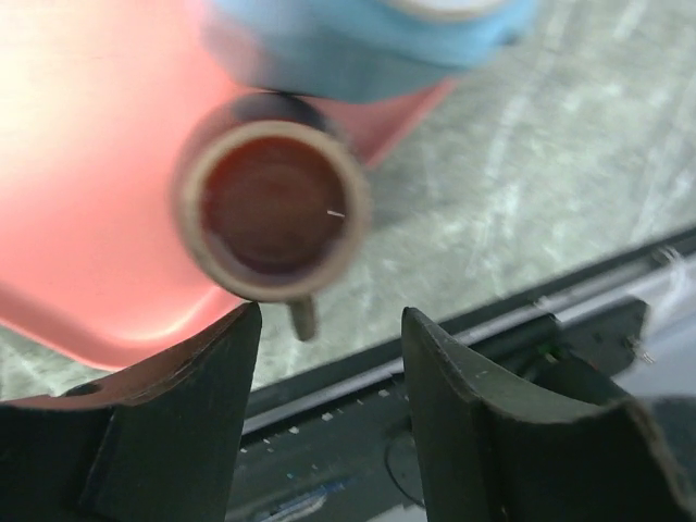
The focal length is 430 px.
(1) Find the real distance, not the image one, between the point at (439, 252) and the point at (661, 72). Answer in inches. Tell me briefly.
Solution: Approximately 6.7 inches.
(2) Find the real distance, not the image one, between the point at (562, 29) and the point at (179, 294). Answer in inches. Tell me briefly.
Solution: Approximately 8.9 inches.
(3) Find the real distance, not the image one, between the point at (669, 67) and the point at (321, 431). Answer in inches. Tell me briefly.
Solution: Approximately 11.7 inches.
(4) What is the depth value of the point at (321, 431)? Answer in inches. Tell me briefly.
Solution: About 10.1 inches.
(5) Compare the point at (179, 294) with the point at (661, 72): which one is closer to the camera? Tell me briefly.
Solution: The point at (179, 294) is closer to the camera.
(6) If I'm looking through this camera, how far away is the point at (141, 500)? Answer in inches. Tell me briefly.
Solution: I'd say 2.8 inches.
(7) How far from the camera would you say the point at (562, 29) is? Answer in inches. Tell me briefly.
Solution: Estimated at 8.3 inches.
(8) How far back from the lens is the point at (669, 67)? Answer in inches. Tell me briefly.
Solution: Looks like 9.7 inches.
